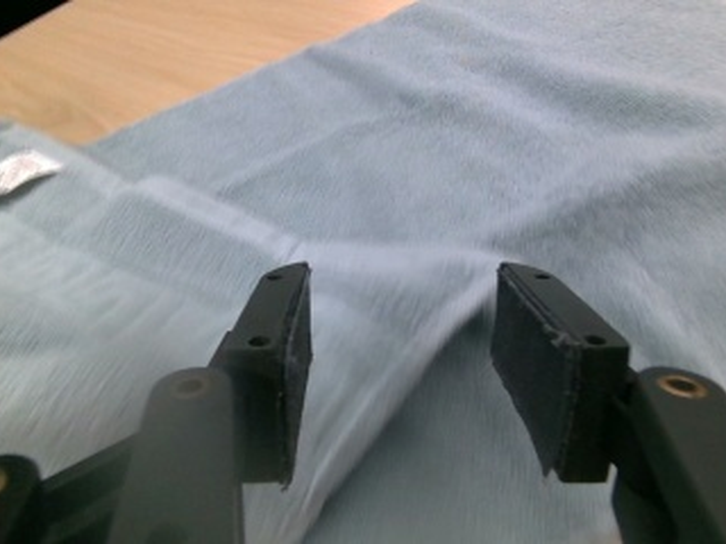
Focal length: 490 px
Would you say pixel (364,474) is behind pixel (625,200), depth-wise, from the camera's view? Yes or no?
no
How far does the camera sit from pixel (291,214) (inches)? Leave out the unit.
9.9
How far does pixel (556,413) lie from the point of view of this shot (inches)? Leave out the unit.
3.0
